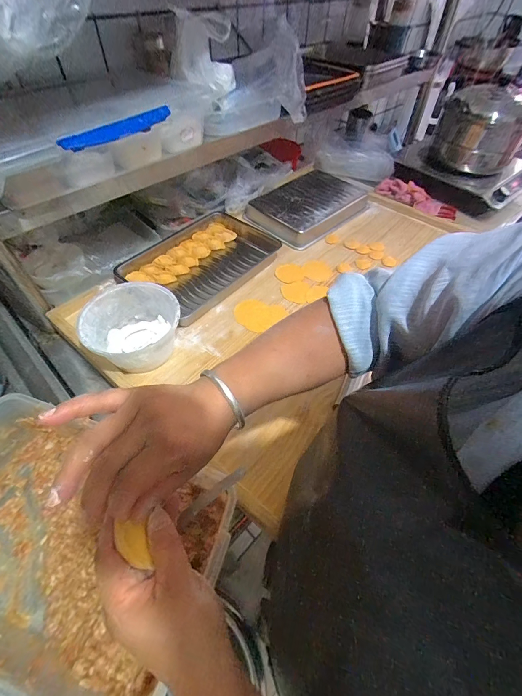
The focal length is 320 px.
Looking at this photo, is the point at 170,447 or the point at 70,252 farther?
the point at 70,252

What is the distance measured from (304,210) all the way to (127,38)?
562 millimetres

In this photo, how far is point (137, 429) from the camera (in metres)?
0.211

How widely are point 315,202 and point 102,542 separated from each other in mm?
916

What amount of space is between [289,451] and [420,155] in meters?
1.093

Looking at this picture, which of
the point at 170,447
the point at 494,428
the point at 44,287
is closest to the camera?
the point at 494,428

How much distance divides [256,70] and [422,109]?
1.100 meters

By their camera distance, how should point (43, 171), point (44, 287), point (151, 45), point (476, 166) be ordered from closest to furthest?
1. point (43, 171)
2. point (44, 287)
3. point (151, 45)
4. point (476, 166)

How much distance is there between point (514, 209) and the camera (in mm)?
963

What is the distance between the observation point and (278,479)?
1.589 feet

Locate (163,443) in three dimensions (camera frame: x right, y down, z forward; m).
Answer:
(-0.066, 0.064, 0.213)

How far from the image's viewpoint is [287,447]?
51.0 cm

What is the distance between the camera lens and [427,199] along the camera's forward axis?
1026 mm

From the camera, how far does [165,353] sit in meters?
0.560

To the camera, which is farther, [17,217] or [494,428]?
[17,217]

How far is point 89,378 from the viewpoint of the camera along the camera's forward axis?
0.623 m

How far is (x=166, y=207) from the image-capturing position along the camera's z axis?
857mm

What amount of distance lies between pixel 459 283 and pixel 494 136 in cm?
105.2

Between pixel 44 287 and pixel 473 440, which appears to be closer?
pixel 473 440

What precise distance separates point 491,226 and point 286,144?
2.389 ft

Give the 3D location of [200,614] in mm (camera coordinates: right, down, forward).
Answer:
(-39, 174, 206)

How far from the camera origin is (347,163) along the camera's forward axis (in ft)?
3.630

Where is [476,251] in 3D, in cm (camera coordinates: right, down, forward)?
(15.6, -7.0, 22.7)
